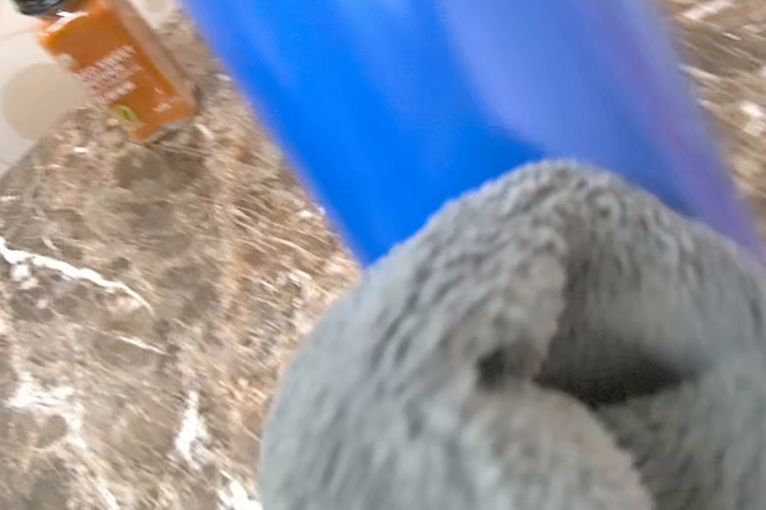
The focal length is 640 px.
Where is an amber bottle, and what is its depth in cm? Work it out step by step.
Location: (98, 37)
Opposite edges: (65, 66), (136, 9)
Size in the image = √((136 - 65)² + (66 - 9)²) = 91 px
Actual size ≈ 4.7 cm
Depth = focal length · actual size / size in the image = 640 · 4.7 / 91 = 33.1 cm
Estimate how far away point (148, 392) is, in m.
0.308
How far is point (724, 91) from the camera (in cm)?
30.1
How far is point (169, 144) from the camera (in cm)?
39.3
